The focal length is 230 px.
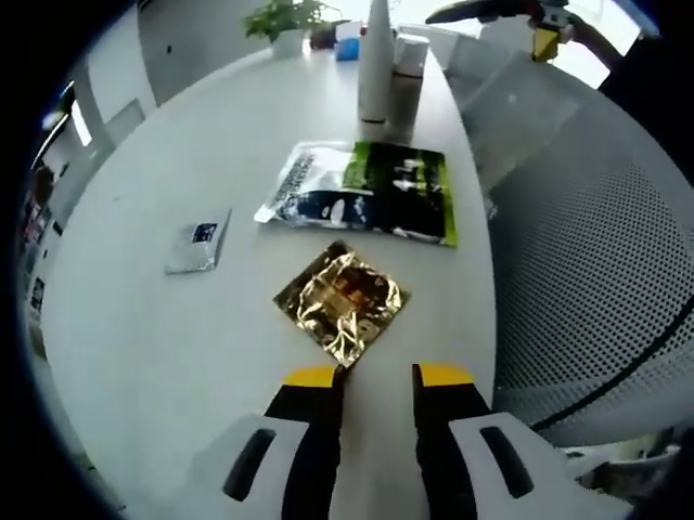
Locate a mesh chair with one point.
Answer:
[586, 270]

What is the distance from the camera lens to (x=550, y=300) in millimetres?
148

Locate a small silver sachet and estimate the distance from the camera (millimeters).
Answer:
(198,239), 158 millimeters

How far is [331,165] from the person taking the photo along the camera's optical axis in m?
0.196

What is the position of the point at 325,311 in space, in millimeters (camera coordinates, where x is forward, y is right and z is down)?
(138, -27, 27)

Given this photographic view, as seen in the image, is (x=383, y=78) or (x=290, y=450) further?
(x=383, y=78)

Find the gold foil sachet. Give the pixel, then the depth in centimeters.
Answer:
(341,299), 14.2 centimeters

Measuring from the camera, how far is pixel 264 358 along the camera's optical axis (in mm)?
122

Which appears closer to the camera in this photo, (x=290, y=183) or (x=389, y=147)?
(x=290, y=183)

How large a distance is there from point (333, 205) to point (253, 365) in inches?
5.07

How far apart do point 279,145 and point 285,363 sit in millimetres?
223

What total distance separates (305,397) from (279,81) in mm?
567

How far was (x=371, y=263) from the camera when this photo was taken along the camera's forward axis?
15.4 cm

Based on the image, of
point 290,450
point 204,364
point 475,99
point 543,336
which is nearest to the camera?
point 290,450

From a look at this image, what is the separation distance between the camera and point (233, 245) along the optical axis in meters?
0.158

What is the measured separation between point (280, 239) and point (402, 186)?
0.108m

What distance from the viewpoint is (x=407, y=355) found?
0.418ft

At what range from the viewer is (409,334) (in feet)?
0.437

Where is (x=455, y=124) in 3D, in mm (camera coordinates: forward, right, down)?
(259, 120, -199)

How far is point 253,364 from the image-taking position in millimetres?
119
